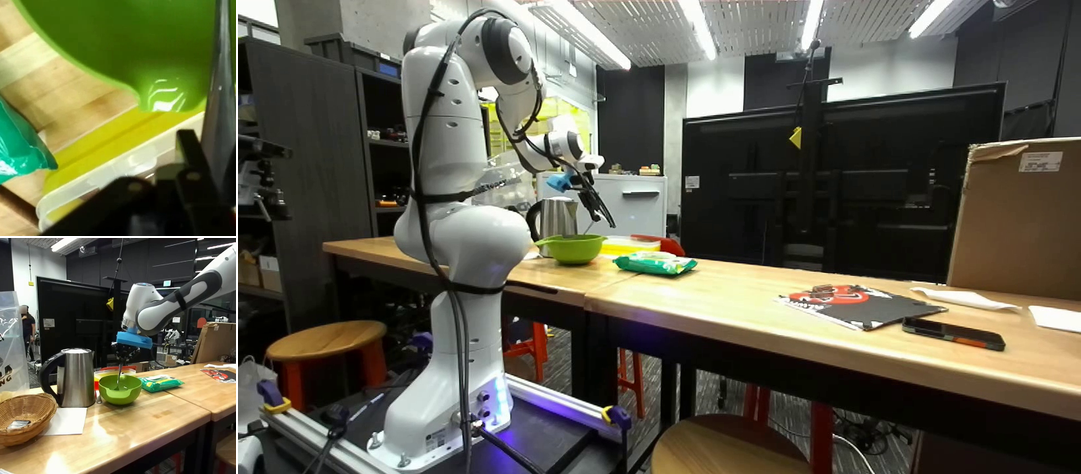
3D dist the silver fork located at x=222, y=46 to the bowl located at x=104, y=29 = 7.8 cm
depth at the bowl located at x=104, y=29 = 22.1 cm
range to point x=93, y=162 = 32.3 cm
